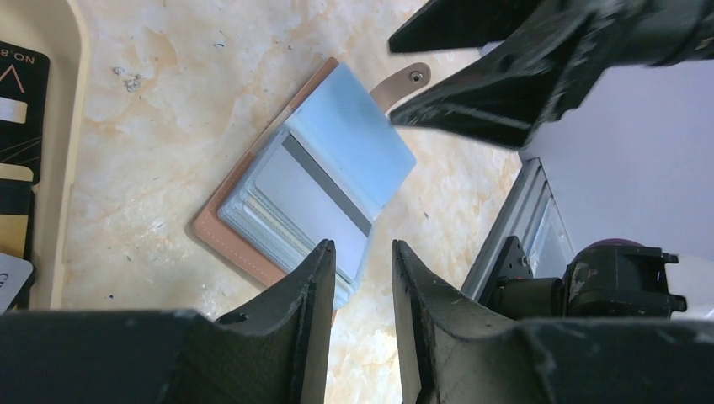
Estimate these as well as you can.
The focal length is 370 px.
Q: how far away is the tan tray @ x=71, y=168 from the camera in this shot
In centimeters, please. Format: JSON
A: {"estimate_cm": 14.0}
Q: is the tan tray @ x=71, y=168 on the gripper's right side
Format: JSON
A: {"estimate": false}
